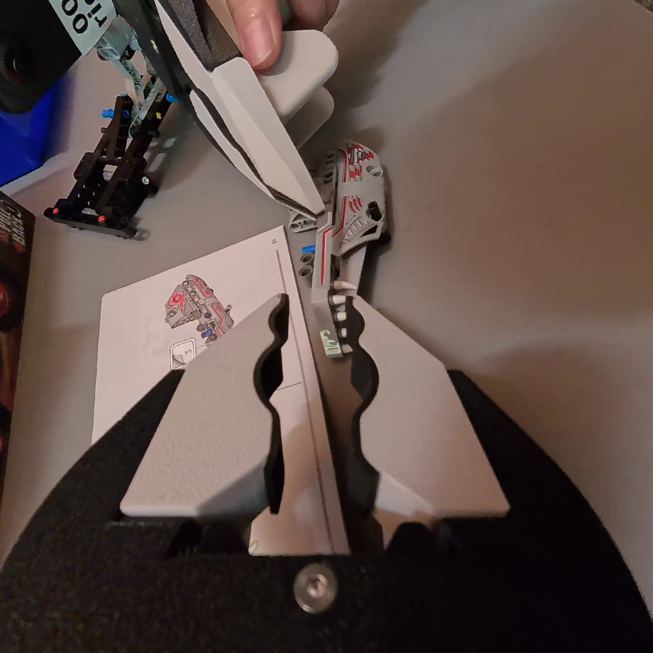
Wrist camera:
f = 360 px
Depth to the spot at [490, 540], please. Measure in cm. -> Approximately 5.9 cm.
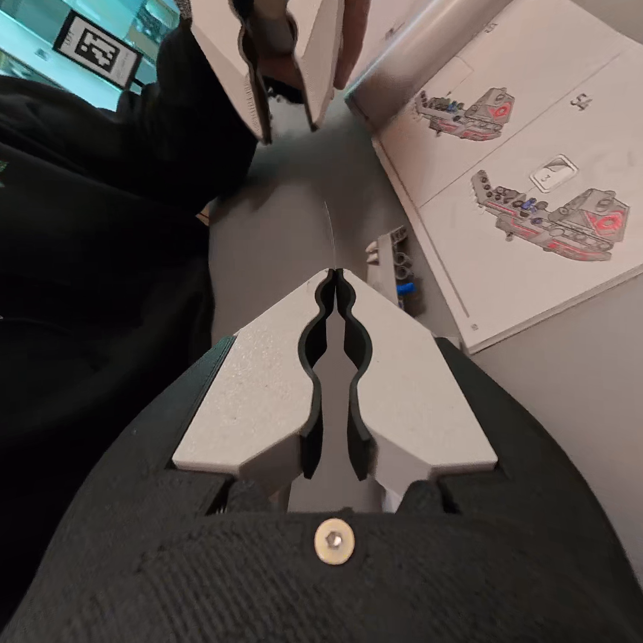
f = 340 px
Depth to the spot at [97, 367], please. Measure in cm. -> Approximately 30.6 cm.
